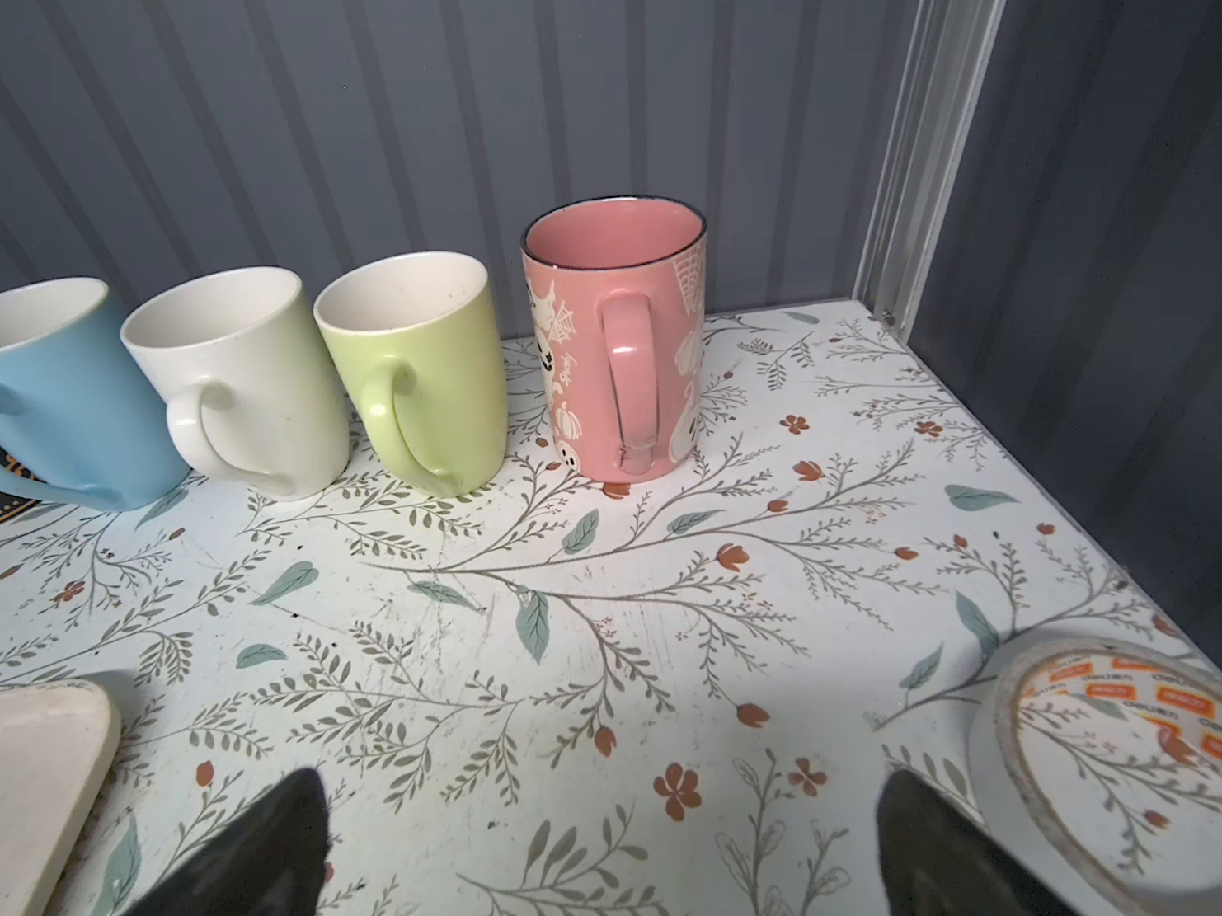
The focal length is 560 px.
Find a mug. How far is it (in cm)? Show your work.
Location: (607, 238)
Edge pixels: (537, 339), (701, 339)
Span in pixels = 701 - 537 = 164 px
Actual span: about 7.6 cm
Distance = focal length * actual span / span in pixels = 560 * 7.6 / 164 = 26.0 cm
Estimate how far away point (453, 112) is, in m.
0.361
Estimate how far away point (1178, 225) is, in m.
0.249
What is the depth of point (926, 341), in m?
0.412
